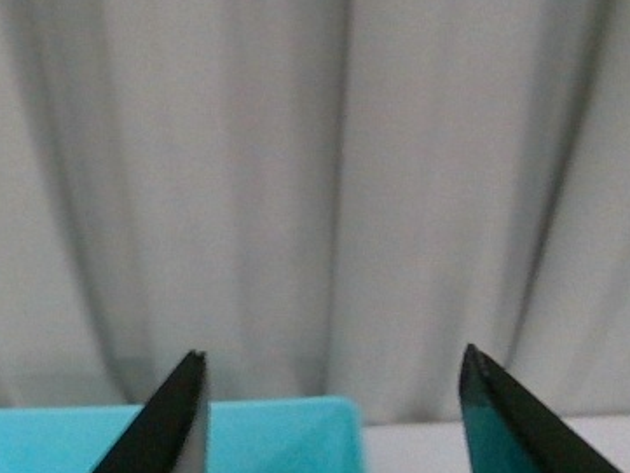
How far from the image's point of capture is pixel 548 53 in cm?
35.7

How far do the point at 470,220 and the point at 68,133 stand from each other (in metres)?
0.230

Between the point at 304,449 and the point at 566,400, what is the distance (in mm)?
212

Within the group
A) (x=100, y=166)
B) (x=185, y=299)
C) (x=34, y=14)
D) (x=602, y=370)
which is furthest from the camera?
(x=602, y=370)

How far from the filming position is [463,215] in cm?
40.7

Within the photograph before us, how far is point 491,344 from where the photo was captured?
485 millimetres

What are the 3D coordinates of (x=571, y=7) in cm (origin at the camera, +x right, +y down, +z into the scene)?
(12.8, -11.4, 35.3)

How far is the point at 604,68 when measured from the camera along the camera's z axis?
1.198 feet

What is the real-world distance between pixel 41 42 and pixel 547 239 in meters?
0.312

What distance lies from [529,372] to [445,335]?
0.074m

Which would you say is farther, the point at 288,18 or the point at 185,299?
the point at 185,299

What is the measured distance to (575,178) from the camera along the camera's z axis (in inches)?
15.95

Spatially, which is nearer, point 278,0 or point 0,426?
point 278,0

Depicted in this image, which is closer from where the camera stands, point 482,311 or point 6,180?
point 6,180

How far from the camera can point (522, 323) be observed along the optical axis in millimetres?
478

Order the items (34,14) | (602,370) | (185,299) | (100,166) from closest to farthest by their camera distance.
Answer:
(34,14) < (100,166) < (185,299) < (602,370)

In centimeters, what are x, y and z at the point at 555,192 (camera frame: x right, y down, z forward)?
(14.0, -2.6, 41.8)

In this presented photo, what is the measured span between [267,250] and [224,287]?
0.122ft

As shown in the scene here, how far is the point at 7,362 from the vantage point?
448 mm

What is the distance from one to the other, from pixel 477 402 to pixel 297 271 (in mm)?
334

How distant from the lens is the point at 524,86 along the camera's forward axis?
0.361 metres

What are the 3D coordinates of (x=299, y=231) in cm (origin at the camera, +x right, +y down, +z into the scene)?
(-1.0, -0.3, 40.9)

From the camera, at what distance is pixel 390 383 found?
497 millimetres
